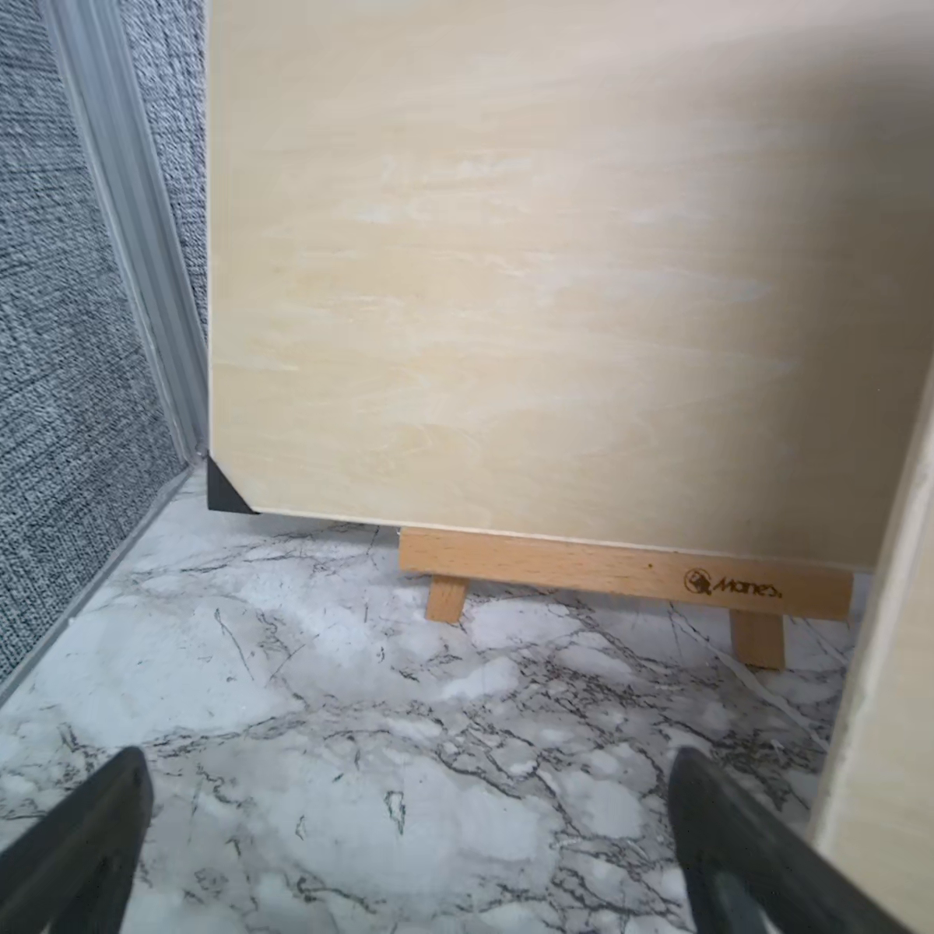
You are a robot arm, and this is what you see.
Query: Report the distance the wooden easel lies ahead of the fingertips along the gripper's heading. [cm]
Result: ~11.5 cm
Query: How much lateral travel brings the tool tip in line with the wooden easel (cm)?
Result: Right: 15.5 cm
